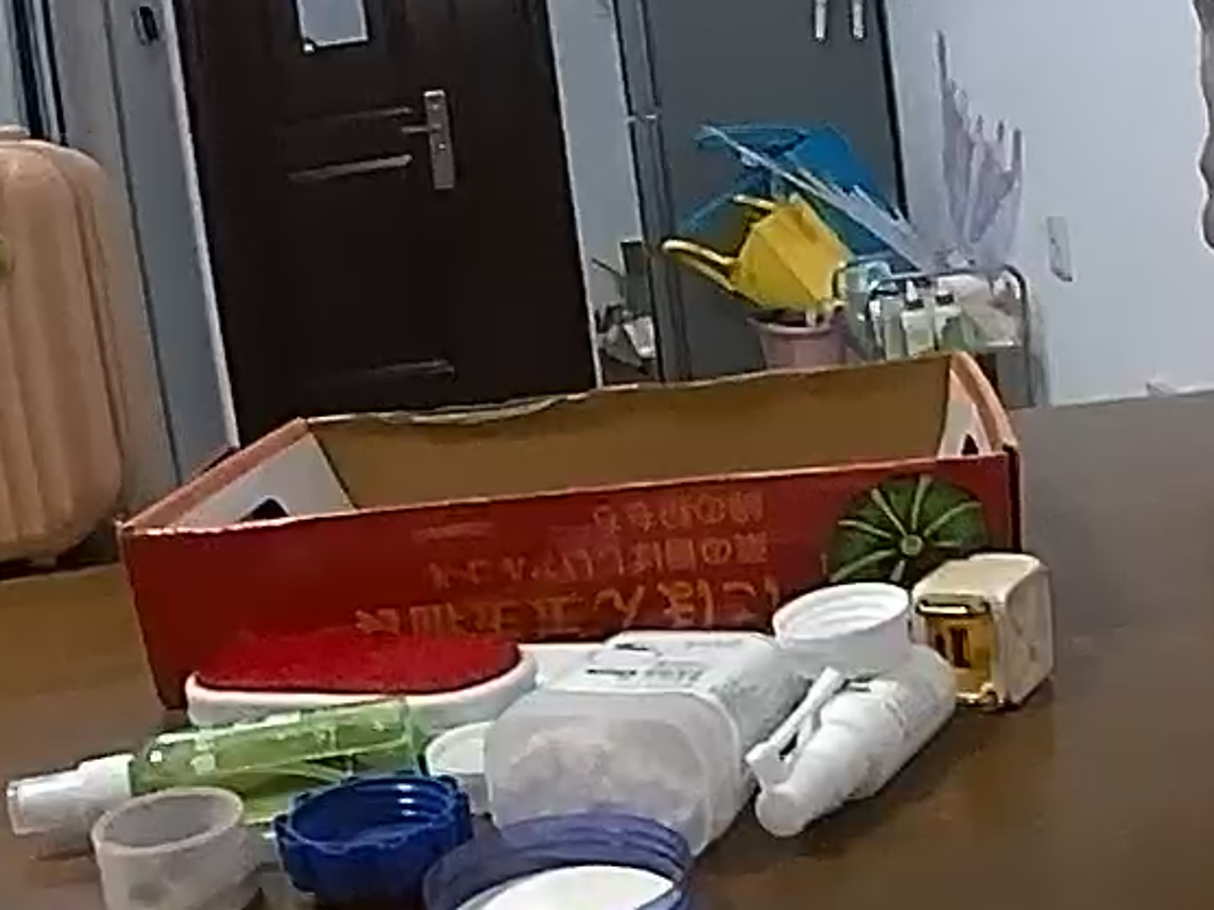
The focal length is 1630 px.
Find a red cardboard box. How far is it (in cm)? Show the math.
Position in the image: (557, 522)
Edge pixels: (130, 581), (1019, 454)
Size in pixels = sqrt((1019 - 130)^2 + (581 - 454)^2) = 898 px
Physical size: about 32.8 cm
Distance from the camera = focal length * physical size / size in pixels = 1630 * 32.8 / 898 = 59.5 cm
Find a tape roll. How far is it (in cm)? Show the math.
Position in the image: (175, 860)
Edge pixels: (100, 877), (265, 847)
Size in pixels = sqrt((265 - 100)^2 + (877 - 847)^2) = 168 px
Physical size: about 4.7 cm
Distance from the camera = focal length * physical size / size in pixels = 1630 * 4.7 / 168 = 45.6 cm
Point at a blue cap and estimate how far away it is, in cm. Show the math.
Position in the image: (372, 839)
Edge pixels: (283, 868), (475, 820)
Size in pixels = sqrt((475 - 283)^2 + (868 - 820)^2) = 198 px
Physical size: about 5.4 cm
Distance from the camera = focal length * physical size / size in pixels = 1630 * 5.4 / 198 = 44.5 cm
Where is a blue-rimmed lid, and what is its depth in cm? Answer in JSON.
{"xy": [568, 904], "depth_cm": 40.5}
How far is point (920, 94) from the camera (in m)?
2.993
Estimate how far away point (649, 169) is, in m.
3.427
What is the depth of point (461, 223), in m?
5.156
